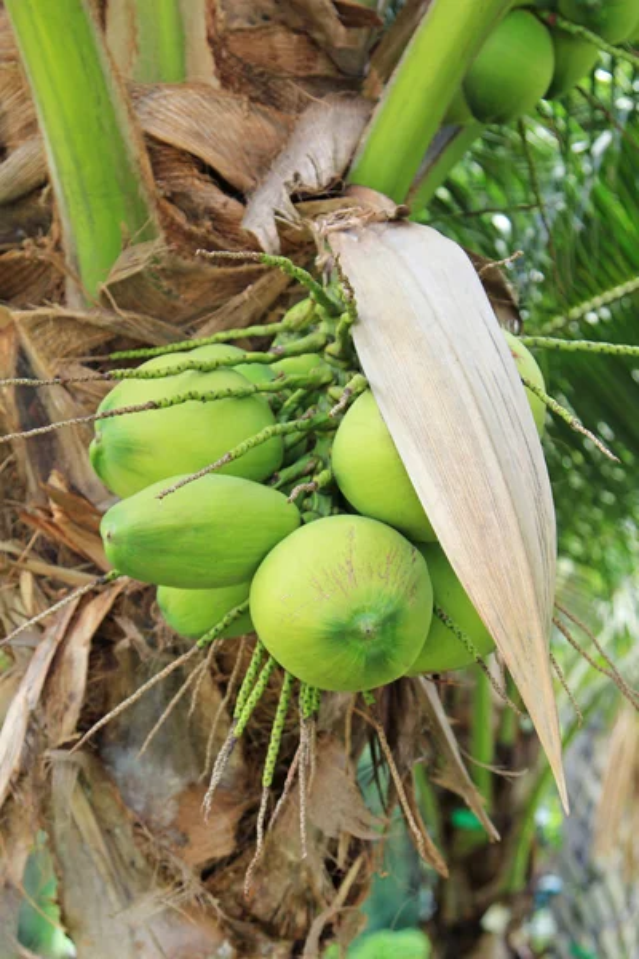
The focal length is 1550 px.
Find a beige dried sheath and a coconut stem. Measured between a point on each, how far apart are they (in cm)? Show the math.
Beige dried sheath: at (460, 438), depth ≈ 168.5 cm
Coconut stem: at (224, 362), depth ≈ 175.4 cm
Offset in the image plane ≈ 27.6 cm
Depth offset = 175.4 − 168.5 = 6.9 cm
Straight-line distance = √(offset in the image plane² + depth offset²) = √(27.6² + 6.9²) = 28.4 cm
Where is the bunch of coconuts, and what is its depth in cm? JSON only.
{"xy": [283, 505], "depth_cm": 171.6}
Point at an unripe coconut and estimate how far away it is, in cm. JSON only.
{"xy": [197, 531], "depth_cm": 165.8}
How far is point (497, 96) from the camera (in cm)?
233.8
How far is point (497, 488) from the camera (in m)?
1.659
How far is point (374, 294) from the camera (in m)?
1.809
